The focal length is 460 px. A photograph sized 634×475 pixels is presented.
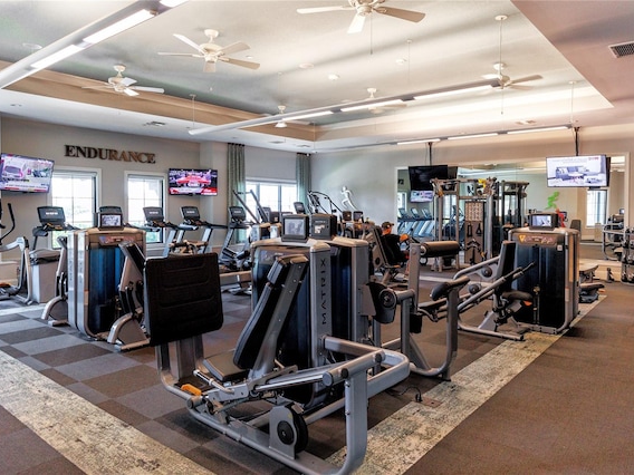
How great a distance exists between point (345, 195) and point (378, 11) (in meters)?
8.76

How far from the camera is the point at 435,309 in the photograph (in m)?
3.98

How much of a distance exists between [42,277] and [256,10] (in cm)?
475

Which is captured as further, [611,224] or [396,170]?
[396,170]

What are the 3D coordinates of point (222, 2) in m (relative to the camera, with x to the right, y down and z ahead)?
(-0.98, -2.44, 4.83)

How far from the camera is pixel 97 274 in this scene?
4.96 m

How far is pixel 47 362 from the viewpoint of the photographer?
164 inches

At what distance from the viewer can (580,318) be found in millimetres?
5687

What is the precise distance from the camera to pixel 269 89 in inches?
326

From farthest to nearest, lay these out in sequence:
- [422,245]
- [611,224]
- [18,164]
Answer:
1. [611,224]
2. [18,164]
3. [422,245]

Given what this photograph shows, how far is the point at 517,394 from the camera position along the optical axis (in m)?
3.37

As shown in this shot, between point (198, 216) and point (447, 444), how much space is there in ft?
26.8

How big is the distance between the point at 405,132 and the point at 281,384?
335 inches

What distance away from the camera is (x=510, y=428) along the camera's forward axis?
2.84 m

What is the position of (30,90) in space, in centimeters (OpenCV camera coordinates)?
(-419, -215, 691)

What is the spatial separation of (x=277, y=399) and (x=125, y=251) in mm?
2464

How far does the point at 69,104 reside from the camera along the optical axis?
7.51 m

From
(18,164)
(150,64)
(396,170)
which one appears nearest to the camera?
(150,64)

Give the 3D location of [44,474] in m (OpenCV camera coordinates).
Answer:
(-1.41, 1.22, 2.43)

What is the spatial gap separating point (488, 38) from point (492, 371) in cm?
409

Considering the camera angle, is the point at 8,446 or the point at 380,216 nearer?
the point at 8,446

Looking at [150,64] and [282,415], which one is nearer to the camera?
[282,415]

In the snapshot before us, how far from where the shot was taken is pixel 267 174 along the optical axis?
41.7 feet
